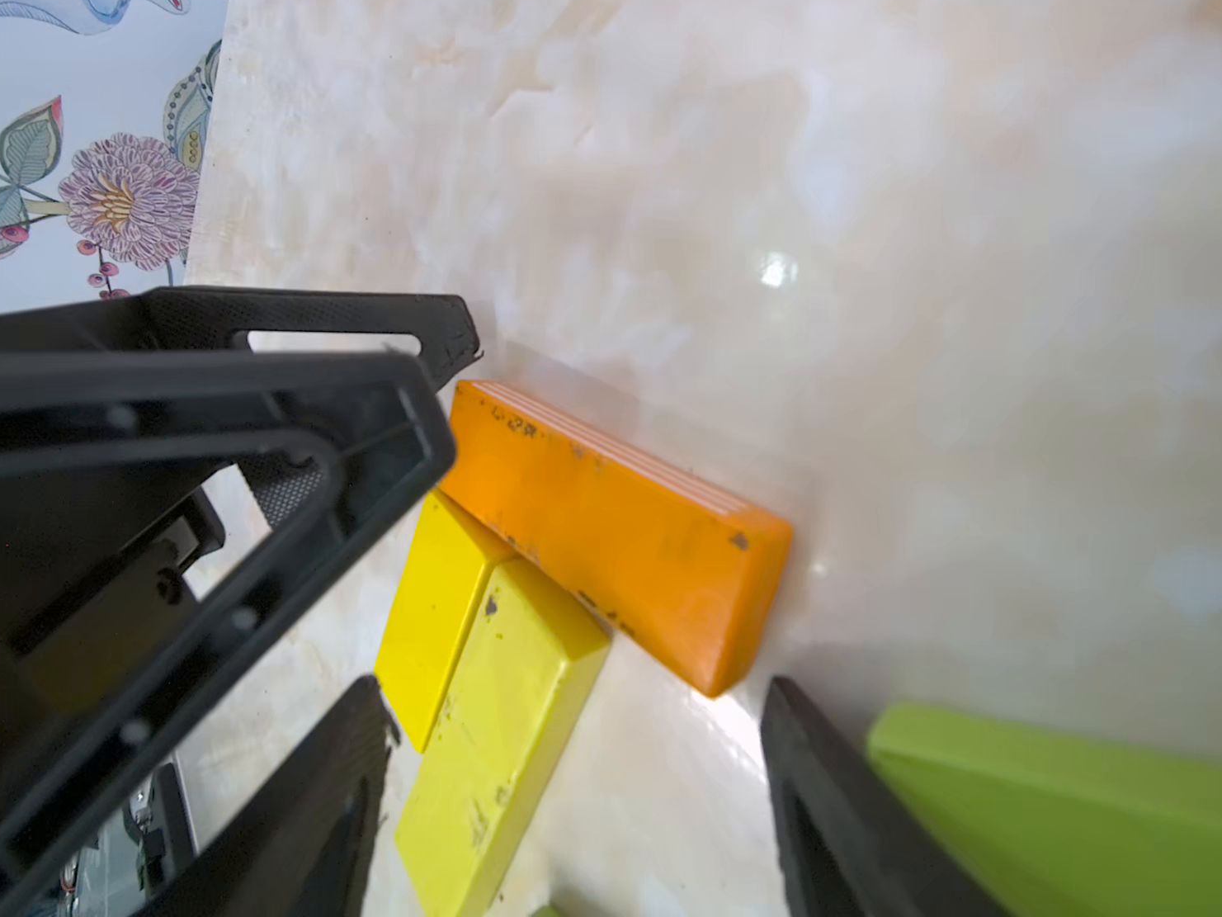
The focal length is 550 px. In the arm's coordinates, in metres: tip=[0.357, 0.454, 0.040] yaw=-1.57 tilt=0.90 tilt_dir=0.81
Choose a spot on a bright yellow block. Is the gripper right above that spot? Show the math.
Bright yellow block: at (454, 557)
Going straight down, the gripper lands at: (668, 684)
Error right in the image ≈ -0.053 m
Error up in the image ≈ 0.020 m
Image right, in the arm's axes = (cos(yaw), sin(yaw)) = (cos(-1.57), sin(-1.57)) = (0.001, -1.000)
Image up, in the arm's axes = (-sin(yaw), cos(yaw)) = (1.000, 0.001)
Move = error right × image right + error up × image up = -0.053 × (0.001, -1.000) + 0.020 × (1.000, 0.001) = (0.020, 0.053) m
Goal = tip + move = (0.357, 0.454) + (0.020, 0.053) = (0.377, 0.507) m
Length of the move = √(0.020² + 0.053²) = 0.057 m
Lined up (within 0.02 m)? 0.057 ≥ 0.02, so no
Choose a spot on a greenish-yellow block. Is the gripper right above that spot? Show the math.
Greenish-yellow block: at (1092, 829)
Going straight down, the gripper lands at: (668, 684)
Error right in the image ≈ 0.064 m
Error up in the image ≈ 0.002 m
Image right, in the arm's axes = (cos(yaw), sin(yaw)) = (cos(-1.57), sin(-1.57)) = (0.001, -1.000)
Image up, in the arm's axes = (-sin(yaw), cos(yaw)) = (1.000, 0.001)
Move = error right × image right + error up × image up = 0.064 × (0.001, -1.000) + 0.002 × (1.000, 0.001) = (0.002, -0.064) m
Goal = tip + move = (0.357, 0.454) + (0.002, -0.064) = (0.359, 0.390) m
Length of the move = √(0.002² + (-0.064)²) = 0.064 m
Lined up (within 0.02 m)? 0.064 ≥ 0.02, so no
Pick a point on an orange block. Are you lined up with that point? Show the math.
Orange block: at (662, 550)
Going straight down, the gripper lands at: (668, 684)
Error right in the image ≈ 0.010 m
Error up in the image ≈ 0.027 m
Image right, in the arm's axes = (cos(yaw), sin(yaw)) = (cos(-1.57), sin(-1.57)) = (0.001, -1.000)
Image up, in the arm's axes = (-sin(yaw), cos(yaw)) = (1.000, 0.001)
Move = error right × image right + error up × image up = 0.010 × (0.001, -1.000) + 0.027 × (1.000, 0.001) = (0.027, -0.010) m
Goal = tip + move = (0.357, 0.454) + (0.027, -0.010) = (0.384, 0.444) m
Length of the move = √(0.027² + (-0.010)²) = 0.029 m
Lined up (within 0.02 m)? 0.029 ≥ 0.02, so no
